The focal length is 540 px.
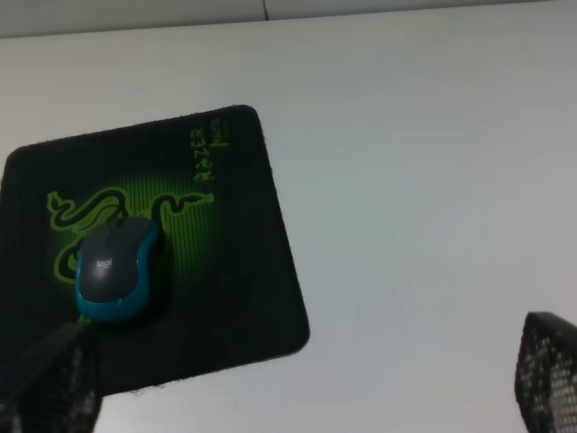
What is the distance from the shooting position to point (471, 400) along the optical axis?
34.9 centimetres

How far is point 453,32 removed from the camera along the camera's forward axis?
585mm

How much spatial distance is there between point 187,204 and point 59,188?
12.4cm

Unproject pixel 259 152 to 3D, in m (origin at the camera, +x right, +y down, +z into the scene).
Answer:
(-0.025, -0.062, 0.503)

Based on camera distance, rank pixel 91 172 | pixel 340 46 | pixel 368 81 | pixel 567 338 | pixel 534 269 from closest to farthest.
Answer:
pixel 567 338 → pixel 534 269 → pixel 91 172 → pixel 368 81 → pixel 340 46

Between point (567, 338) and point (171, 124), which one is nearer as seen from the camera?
point (567, 338)

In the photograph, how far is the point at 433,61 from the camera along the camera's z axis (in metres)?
0.560

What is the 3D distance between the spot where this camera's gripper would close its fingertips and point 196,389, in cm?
27.4

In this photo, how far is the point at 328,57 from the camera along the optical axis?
1.908ft

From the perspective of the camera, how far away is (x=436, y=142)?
1.609 ft

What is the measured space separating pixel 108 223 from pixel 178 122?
148 mm

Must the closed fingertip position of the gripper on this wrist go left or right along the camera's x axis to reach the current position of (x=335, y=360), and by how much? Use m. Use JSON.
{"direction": "right", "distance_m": 0.029}

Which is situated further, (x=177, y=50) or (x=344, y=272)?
(x=177, y=50)

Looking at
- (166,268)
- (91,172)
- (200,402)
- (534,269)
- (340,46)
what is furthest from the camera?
(340,46)

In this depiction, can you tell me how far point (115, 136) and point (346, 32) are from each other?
274 mm

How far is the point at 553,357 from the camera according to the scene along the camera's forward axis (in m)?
0.104

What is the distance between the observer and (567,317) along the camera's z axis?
0.377m

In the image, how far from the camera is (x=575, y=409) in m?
0.099

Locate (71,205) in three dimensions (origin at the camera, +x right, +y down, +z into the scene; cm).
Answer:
(-19.1, -1.3, 48.6)

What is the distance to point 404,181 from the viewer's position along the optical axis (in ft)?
1.529

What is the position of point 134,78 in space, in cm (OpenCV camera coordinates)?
(-16.4, -15.4, 59.2)

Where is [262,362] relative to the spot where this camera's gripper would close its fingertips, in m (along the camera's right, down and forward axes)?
(-0.021, 0.068, 0.259)

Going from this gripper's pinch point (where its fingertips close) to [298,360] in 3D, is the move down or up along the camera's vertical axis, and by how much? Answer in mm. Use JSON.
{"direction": "down", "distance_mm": 66}

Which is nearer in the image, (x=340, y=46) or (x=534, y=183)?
(x=534, y=183)

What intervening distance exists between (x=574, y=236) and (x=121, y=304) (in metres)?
0.341

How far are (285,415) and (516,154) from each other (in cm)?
29.5

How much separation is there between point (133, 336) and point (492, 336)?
25.4cm
